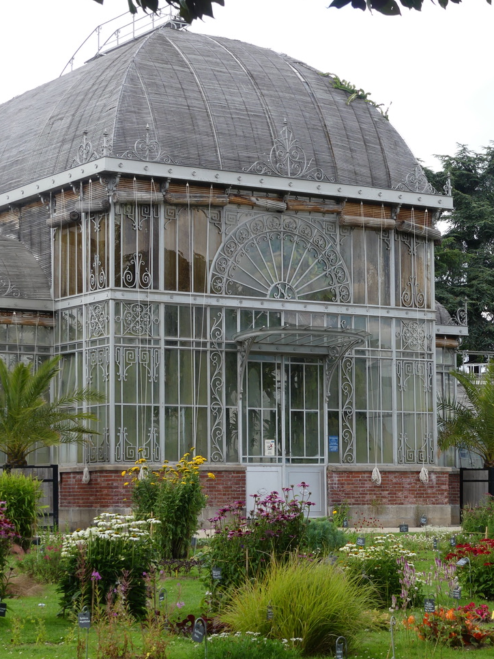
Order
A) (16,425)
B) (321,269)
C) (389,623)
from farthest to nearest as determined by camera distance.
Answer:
(321,269) > (16,425) > (389,623)

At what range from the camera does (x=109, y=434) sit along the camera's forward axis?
26.2 meters

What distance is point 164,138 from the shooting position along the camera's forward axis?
91.6 ft

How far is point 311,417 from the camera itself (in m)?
29.0

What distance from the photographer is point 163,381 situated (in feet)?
88.1

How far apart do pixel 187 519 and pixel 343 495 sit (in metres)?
10.9

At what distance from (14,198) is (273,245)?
7.11m

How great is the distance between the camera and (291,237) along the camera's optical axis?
29.2 metres

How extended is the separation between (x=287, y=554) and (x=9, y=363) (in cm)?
1585

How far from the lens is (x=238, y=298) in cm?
2818

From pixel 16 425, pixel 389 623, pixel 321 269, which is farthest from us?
pixel 321 269

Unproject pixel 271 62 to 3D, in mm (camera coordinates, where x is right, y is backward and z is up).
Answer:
(712, -32303, 7639)

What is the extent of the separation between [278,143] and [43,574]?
15.9m

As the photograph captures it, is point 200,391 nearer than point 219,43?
Yes

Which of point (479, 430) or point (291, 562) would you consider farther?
point (479, 430)

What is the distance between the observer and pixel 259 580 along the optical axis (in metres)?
12.5

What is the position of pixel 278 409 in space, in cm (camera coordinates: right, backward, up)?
(78, -2843, -201)

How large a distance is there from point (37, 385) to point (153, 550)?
40.6 ft

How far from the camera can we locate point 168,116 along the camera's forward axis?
2839cm

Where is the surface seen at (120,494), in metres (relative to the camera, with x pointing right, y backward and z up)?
(-2.91, -26.05, -3.81)

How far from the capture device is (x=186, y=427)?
27.1m

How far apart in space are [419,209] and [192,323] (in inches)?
305

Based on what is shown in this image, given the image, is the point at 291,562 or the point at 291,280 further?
the point at 291,280
